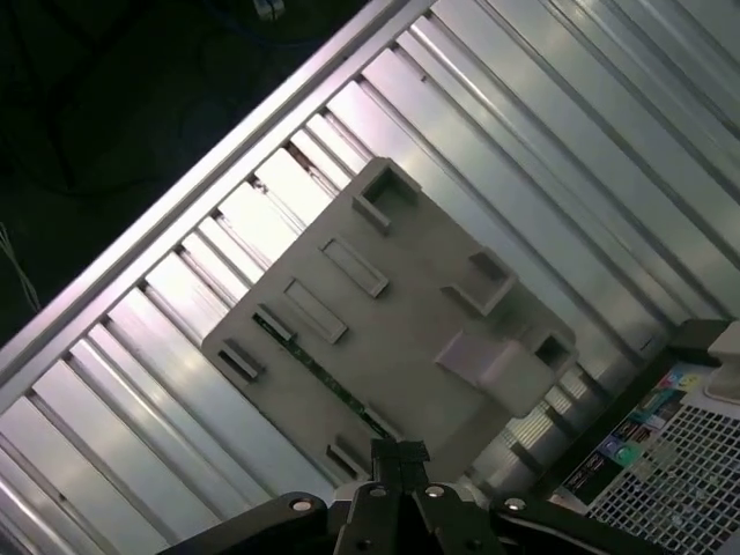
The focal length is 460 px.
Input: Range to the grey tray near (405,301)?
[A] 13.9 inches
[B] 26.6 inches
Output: A
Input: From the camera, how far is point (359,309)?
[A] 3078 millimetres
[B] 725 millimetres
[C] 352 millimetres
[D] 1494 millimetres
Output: C
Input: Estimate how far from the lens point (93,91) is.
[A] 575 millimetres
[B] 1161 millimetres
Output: B
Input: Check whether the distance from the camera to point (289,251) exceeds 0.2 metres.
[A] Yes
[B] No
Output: A
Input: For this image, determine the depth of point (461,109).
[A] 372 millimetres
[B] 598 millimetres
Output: A
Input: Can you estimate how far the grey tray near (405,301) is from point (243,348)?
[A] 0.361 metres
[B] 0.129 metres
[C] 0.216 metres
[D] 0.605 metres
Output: B
